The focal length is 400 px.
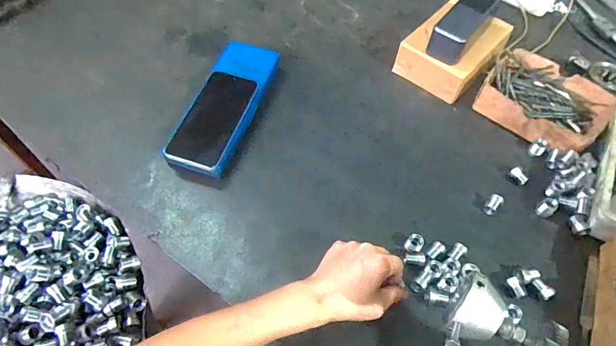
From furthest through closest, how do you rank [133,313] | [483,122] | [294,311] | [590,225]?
[483,122], [590,225], [133,313], [294,311]

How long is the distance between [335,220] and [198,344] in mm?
241

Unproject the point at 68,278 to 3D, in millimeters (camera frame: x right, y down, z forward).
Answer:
(-284, 126, 461)

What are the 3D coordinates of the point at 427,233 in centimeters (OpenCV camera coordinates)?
(15.5, 8.0, 52.9)

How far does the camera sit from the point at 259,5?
2.581 ft

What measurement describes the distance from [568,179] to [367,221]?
29.3 cm

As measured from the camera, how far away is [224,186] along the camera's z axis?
53.7 cm

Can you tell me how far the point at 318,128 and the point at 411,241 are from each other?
0.723 ft

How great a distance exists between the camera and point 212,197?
531 millimetres

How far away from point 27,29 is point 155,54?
0.212 m

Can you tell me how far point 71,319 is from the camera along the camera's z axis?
447 mm

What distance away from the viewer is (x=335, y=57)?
0.712 m

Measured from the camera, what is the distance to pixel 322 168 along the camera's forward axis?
0.566 m

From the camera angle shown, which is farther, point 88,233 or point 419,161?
point 419,161

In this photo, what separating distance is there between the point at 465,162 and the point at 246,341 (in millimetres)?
413

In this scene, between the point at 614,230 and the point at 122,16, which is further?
the point at 122,16

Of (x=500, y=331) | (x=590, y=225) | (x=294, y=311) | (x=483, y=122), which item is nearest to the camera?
(x=500, y=331)

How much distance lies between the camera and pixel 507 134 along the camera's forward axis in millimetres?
630

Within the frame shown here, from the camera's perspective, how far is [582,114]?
0.649 metres

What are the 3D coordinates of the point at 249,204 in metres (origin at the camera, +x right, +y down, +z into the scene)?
(-0.078, 0.042, 0.523)

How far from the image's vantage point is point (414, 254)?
0.493 m

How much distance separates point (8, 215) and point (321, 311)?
0.444m

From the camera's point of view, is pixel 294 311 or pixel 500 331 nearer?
pixel 500 331
